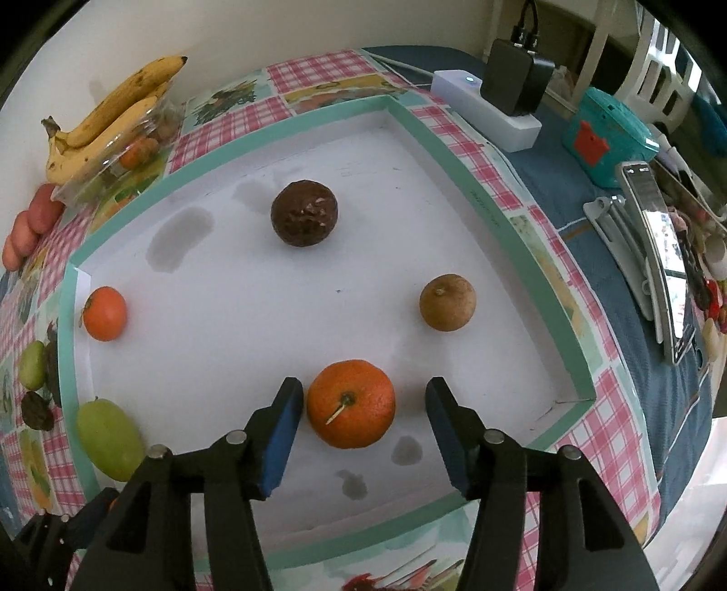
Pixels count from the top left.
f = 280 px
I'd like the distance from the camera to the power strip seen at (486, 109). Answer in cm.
17.5 centimetres
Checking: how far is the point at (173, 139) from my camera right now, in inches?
8.6 inches
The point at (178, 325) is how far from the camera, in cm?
13.8 centimetres
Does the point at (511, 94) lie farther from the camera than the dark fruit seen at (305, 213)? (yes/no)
yes
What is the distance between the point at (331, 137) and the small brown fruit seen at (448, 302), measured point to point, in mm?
148 millimetres
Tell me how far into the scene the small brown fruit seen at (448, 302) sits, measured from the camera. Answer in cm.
11.5 centimetres
